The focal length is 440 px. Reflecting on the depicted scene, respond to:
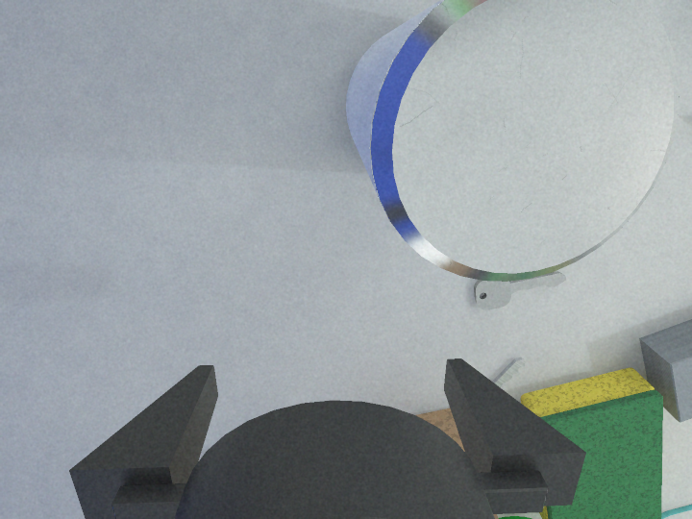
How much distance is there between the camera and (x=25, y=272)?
22.6cm

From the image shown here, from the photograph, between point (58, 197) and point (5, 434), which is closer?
point (58, 197)

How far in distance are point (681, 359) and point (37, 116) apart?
0.341 metres

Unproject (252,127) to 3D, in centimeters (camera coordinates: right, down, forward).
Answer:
(-4.3, -6.1, 20.3)

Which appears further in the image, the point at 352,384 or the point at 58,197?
the point at 352,384

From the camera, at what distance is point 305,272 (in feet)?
0.765

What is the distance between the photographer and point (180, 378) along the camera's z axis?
0.839 ft

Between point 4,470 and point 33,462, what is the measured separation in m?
0.020

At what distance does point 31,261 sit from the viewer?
0.224 m

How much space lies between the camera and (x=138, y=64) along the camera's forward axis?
0.191 metres

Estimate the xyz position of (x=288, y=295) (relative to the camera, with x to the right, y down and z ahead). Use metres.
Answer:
(-0.031, 0.020, 0.238)

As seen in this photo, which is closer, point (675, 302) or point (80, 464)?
point (80, 464)

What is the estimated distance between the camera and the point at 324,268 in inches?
9.16

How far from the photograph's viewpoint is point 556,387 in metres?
0.266

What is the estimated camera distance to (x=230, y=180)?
0.212m

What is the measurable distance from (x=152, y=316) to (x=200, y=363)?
38 millimetres

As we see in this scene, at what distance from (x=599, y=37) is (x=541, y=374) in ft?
0.742
